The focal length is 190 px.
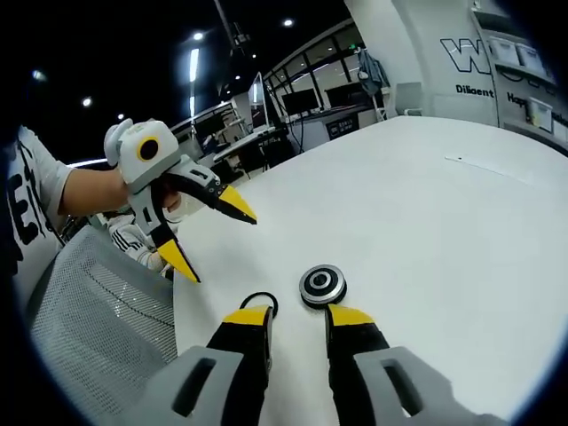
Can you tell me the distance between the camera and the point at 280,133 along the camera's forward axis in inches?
29.05

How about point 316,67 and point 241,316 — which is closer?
point 241,316

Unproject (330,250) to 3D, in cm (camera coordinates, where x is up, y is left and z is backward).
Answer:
(-3.8, -4.4, -21.2)

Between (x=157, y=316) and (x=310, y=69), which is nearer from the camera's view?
(x=157, y=316)

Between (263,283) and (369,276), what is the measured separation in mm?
116

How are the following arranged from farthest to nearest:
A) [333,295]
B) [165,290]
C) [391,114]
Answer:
[391,114], [165,290], [333,295]

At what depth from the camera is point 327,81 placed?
295.5 cm

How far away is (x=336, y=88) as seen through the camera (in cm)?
265.5

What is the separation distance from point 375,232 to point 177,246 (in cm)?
21.5

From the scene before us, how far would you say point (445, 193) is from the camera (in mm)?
211

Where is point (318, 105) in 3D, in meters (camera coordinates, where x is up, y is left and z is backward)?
(1.699, -0.391, -2.447)

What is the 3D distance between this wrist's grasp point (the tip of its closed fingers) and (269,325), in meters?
0.04

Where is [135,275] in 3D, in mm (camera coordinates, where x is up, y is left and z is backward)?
(-89, 244, -205)

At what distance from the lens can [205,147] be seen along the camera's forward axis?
3.23 m

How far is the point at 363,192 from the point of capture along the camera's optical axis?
294mm

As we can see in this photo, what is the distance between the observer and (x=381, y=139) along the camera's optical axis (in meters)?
0.51

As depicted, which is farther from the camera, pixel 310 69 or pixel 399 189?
pixel 310 69

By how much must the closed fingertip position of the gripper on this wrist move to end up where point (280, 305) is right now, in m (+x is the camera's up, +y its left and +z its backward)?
(-0.025, 0.015, -0.045)

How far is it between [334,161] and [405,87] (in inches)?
80.49

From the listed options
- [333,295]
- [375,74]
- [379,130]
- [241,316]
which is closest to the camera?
[241,316]

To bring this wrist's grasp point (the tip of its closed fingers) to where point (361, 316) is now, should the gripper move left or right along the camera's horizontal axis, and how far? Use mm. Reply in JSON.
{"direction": "right", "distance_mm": 30}

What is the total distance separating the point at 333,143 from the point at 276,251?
0.52m

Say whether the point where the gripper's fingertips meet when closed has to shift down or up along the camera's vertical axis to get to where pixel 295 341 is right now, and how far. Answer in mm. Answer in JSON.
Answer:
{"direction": "down", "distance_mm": 42}

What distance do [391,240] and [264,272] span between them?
15.2 centimetres

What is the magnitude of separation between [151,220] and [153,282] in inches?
5.93

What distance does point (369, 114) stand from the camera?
1.94m

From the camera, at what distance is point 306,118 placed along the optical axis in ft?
6.76
